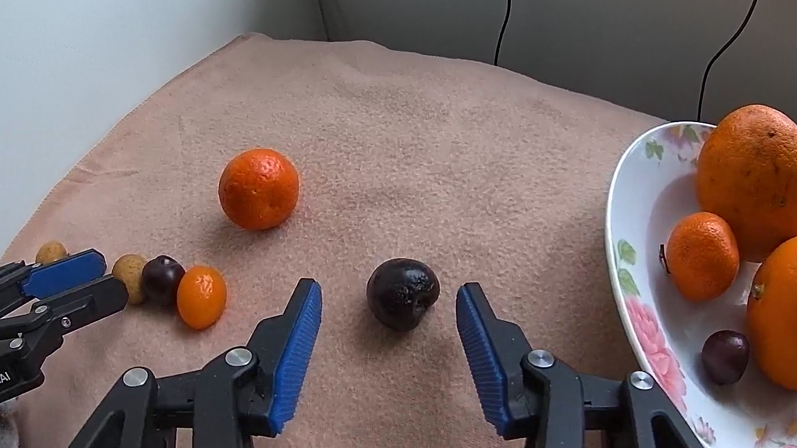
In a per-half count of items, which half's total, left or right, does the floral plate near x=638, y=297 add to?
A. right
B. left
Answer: A.
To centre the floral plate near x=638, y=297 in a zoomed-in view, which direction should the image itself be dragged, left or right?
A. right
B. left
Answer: B.
